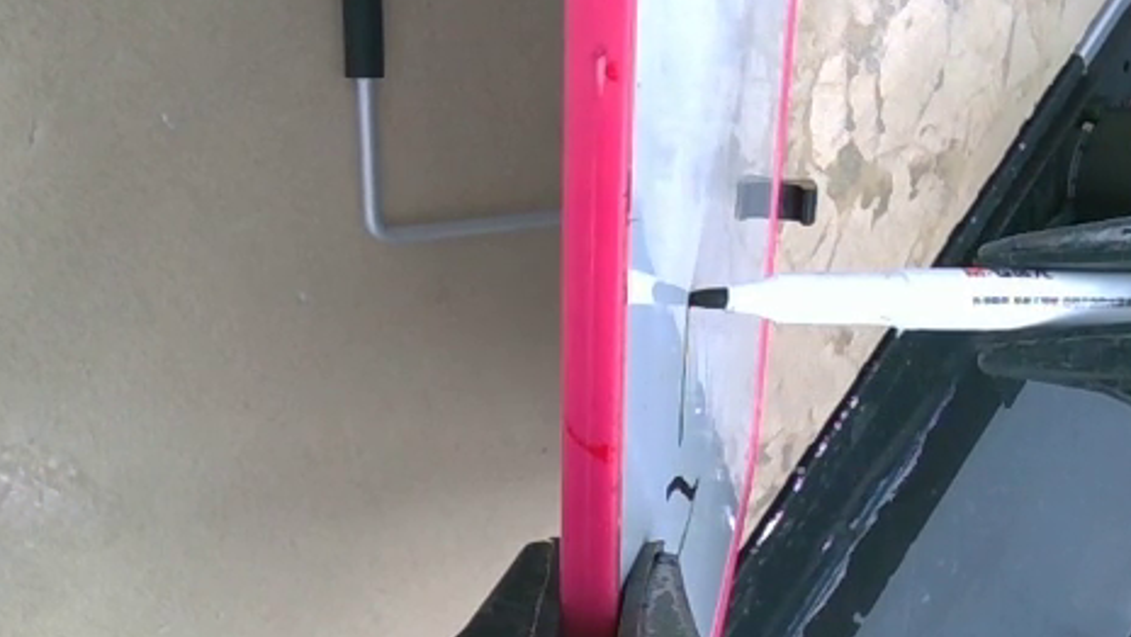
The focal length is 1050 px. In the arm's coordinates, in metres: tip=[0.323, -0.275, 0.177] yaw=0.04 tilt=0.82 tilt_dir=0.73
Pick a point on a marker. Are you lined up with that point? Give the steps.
Marker: pixel (927, 297)
Where the gripper would land if lowered straight down: (203, 317)
Error right in the picture: about 0.057 m
Error up in the picture: about 0.033 m
Picture right, in the arm's axes = (cos(yaw), sin(yaw)) = (cos(0.04), sin(0.04)) = (0.999, 0.040)
Picture up, in the arm's axes = (-sin(yaw), cos(yaw)) = (-0.040, 0.999)
Move = error right * picture right + error up * picture up = 0.057 * (0.999, 0.040) + 0.033 * (-0.040, 0.999) = (0.056, 0.035) m
New position = tip + move = (0.323, -0.275) + (0.056, 0.035) = (0.379, -0.240) m
Distance to move = sqrt(0.056^2 + 0.035^2) = 0.066 m
Lined up (within 0.02 m)? 0.066 >= 0.02, so no
